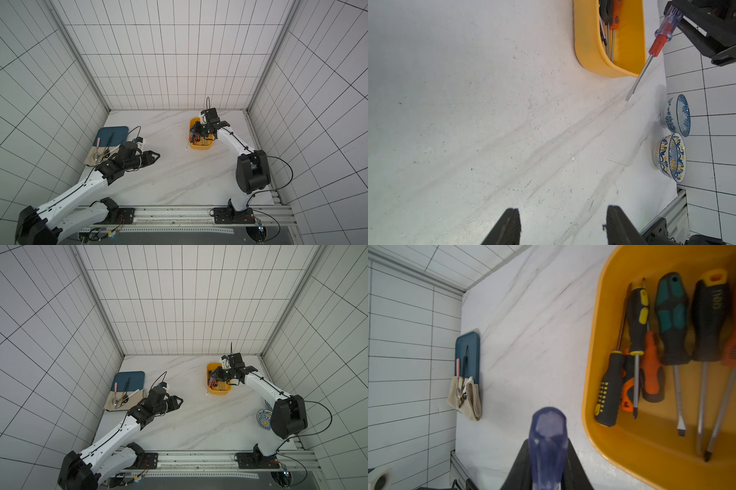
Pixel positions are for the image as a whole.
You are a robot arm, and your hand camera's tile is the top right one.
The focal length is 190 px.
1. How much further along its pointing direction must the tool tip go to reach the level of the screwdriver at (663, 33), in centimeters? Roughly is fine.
Roughly 16 cm ahead of the tips.
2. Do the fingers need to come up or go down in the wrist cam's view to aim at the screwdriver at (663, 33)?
Up from the camera's view.
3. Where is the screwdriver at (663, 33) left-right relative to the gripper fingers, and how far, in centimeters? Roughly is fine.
Roughly 12 cm right.
